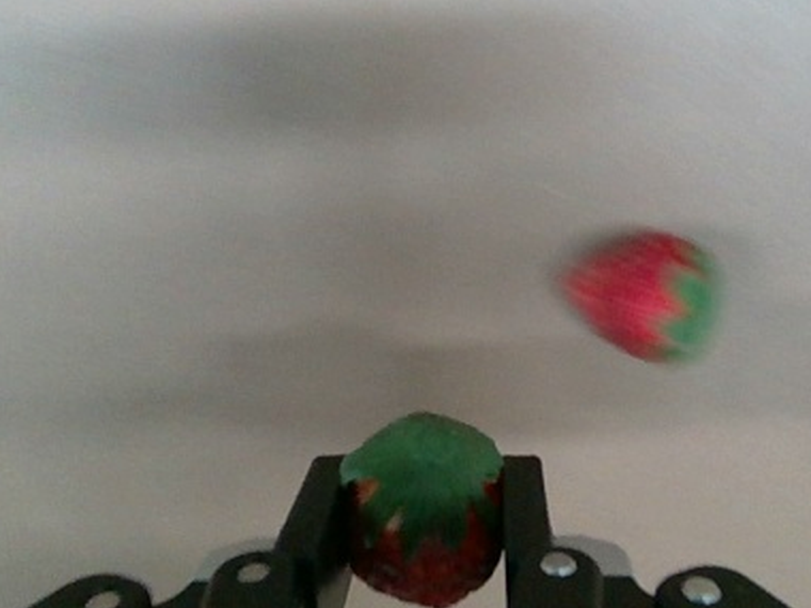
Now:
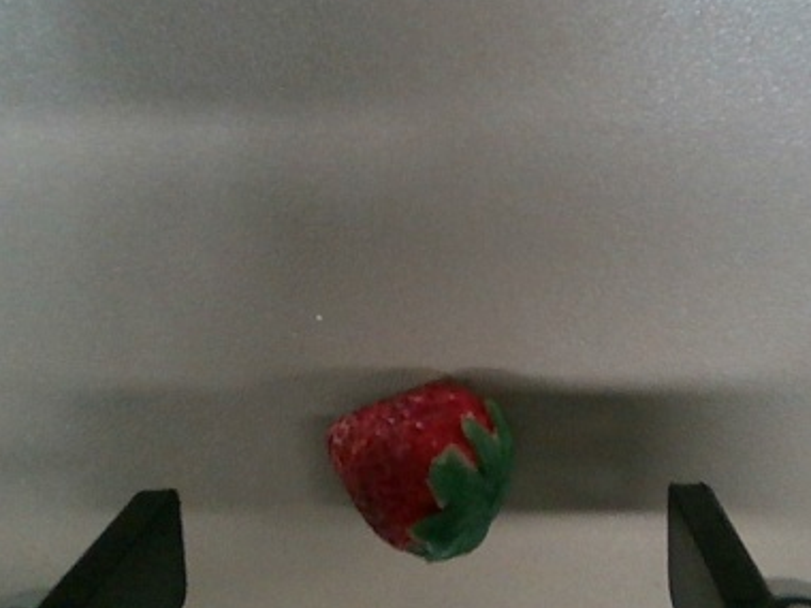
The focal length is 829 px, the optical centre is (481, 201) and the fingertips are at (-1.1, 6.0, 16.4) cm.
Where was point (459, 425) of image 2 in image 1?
[672, 258]
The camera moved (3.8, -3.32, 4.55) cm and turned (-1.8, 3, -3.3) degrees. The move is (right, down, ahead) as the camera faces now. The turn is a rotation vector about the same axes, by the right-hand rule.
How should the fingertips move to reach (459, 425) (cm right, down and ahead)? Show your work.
In image 1: (672, 258)
Lens distortion: small
Corrected for the turn = (672, 258) rotated by (1.8, -3, 3.3) degrees = (624, 241)
Disparity in y = 241 − 425 = -184 px
Pixels from centre = 241 − 201 = 40 px
Depth = (focal length × move down − pixels from centre × move ahead) ÷ disparity = (829 × (-3.32) − 40 × 4.55) ÷ (-184) = (-2752.28 − 182) ÷ (-184) = -2934.28 ÷ (-184) = 15.9 cm
Right of the camera = (x − centre x) × depth ÷ focal length = (459 − 481) × 15.9 ÷ 829 = -0.4 cm
Down from the camera = (y − centre y) × depth ÷ focal length = (425 − 201) × 15.9 ÷ 829 = 4.3 cm
Offset = (right, down, depth) − fingertips = (-0.4, 4.3, 15.9) − (-1.1, 6.0, 16.4) = (0.7, -1.7, -0.5) cm
Between the fingers? maybe
